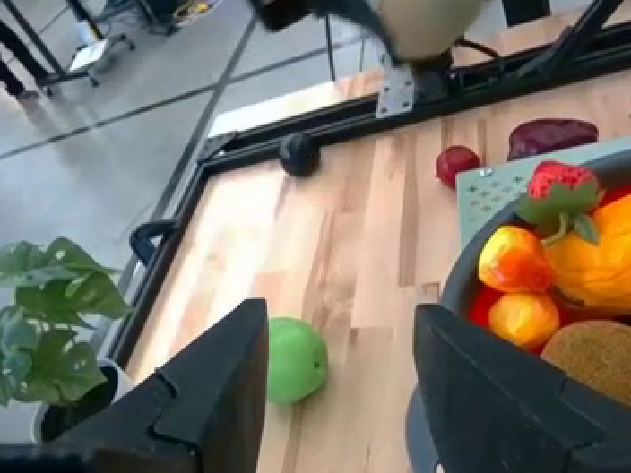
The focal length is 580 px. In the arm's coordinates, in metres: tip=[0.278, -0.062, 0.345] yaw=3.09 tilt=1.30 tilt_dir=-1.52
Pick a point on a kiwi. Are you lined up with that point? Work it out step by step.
Kiwi: at (603, 352)
Spot straight below the gripper: below the picture
Offset right in the picture ≈ 0.074 m
Offset up in the picture ≈ 0.075 m
Picture right, in the arm's axes = (cos(yaw), sin(yaw)) = (cos(3.09), sin(3.09)) = (-0.999, 0.052)
Picture up, in the arm's axes = (-sin(yaw), cos(yaw)) = (-0.052, -0.999)
Move = offset right · picture right + offset up · picture up = 0.074 · (-0.999, 0.052) + 0.075 · (-0.052, -0.999) = (-0.078, -0.071) m
Goal = tip + move = (0.278, -0.062) + (-0.078, -0.071) = (0.200, -0.133) m
Distance to move = √((-0.078)² + (-0.071)²) = 0.105 m
Lined up (within 0.02 m)? 0.105 ≥ 0.02, so no
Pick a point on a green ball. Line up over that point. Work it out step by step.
Green ball: at (296, 346)
Spot straight below the gripper: below the picture
Offset right in the picture ≈ -0.106 m
Offset up in the picture ≈ 0.263 m
Picture right, in the arm's axes = (cos(yaw), sin(yaw)) = (cos(3.09), sin(3.09)) = (-0.999, 0.052)
Picture up, in the arm's axes = (-sin(yaw), cos(yaw)) = (-0.052, -0.999)
Move = offset right · picture right + offset up · picture up = -0.106 · (-0.999, 0.052) + 0.263 · (-0.052, -0.999) = (0.092, -0.268) m
Goal = tip + move = (0.278, -0.062) + (0.092, -0.268) = (0.370, -0.330) m
Distance to move = √(0.092² + (-0.268)²) = 0.283 m
Lined up before moving (within 0.02 m)? 0.283 ≥ 0.02, so no
